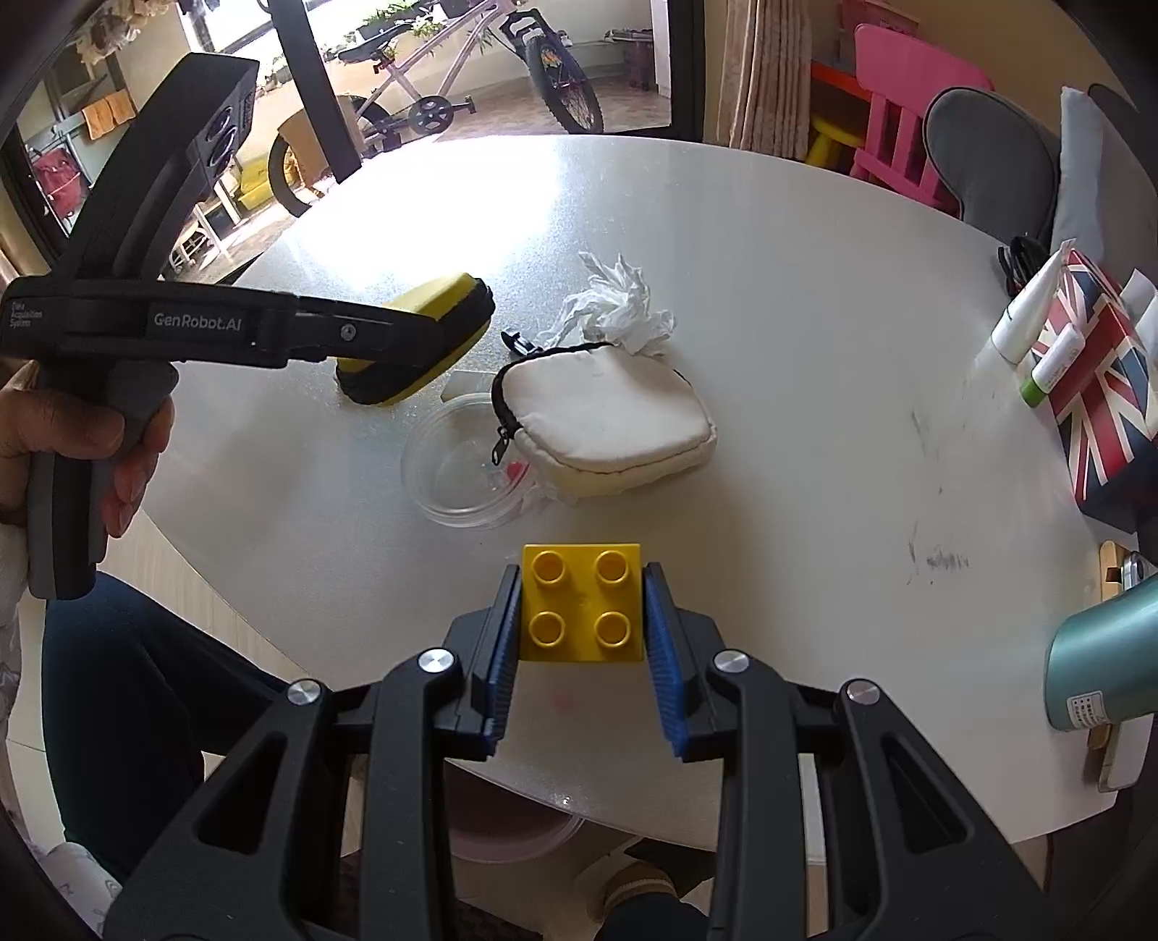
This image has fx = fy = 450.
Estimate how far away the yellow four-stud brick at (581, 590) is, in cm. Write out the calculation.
Real size ≈ 3.1 cm
Edge pixels: (581, 543), (581, 663)
Apparent size = 663 - 543 = 120 px
Depth = focal length · real size / apparent size = 450 · 3.1 / 120 = 11.6 cm
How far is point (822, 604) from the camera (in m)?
0.15
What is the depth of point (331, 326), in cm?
11.2
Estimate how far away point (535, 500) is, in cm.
19.1
